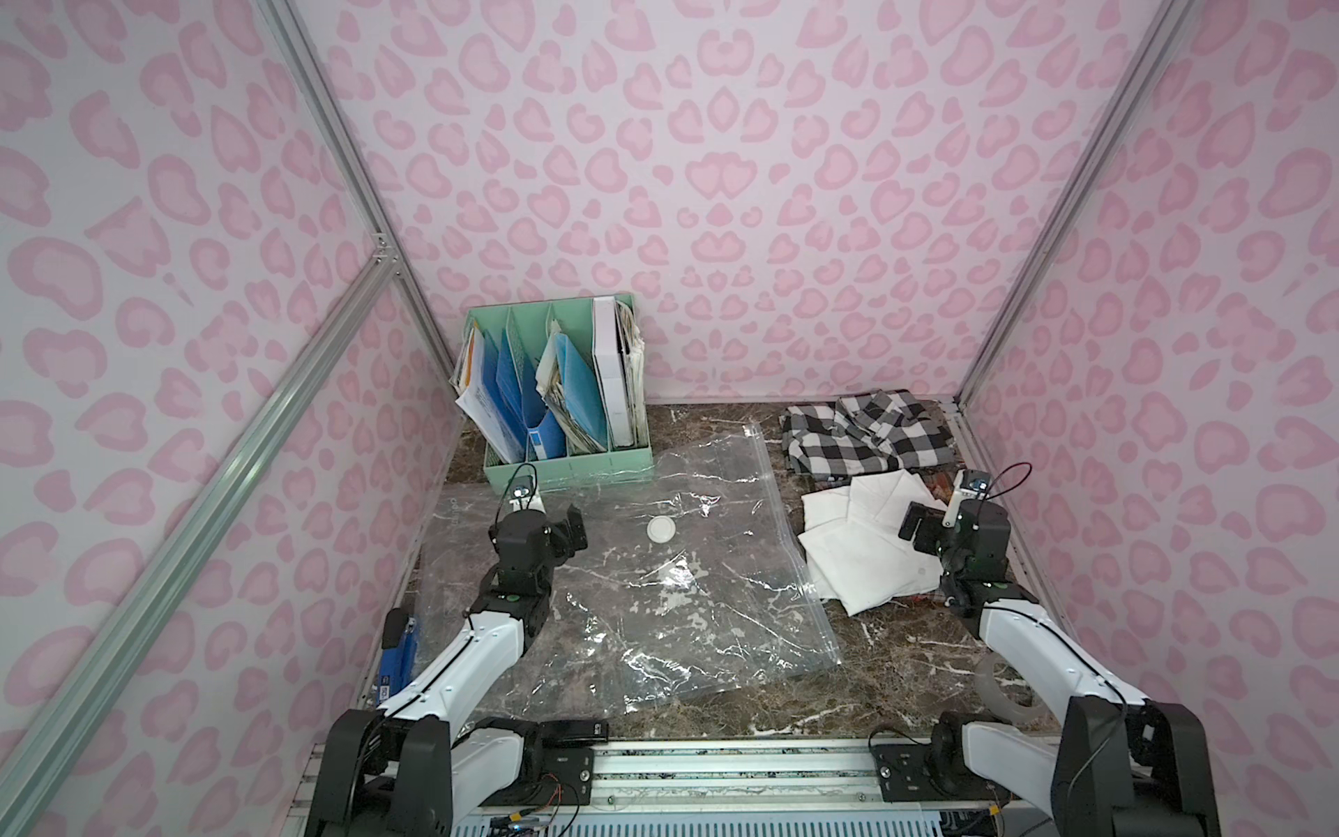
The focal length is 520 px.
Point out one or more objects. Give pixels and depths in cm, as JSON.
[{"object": "black white plaid shirt", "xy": [904, 425], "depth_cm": 114.8}, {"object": "white binder", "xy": [607, 343], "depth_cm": 96.5}]
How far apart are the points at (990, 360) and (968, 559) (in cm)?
65.6
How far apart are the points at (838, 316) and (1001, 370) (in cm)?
38.7
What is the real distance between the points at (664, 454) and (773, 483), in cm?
23.1
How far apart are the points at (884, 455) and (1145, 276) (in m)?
0.50
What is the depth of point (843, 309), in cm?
109.2
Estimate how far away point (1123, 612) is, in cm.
83.4
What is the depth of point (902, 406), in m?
1.19
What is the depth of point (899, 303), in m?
1.08
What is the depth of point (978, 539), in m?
0.66
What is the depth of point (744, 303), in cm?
108.2
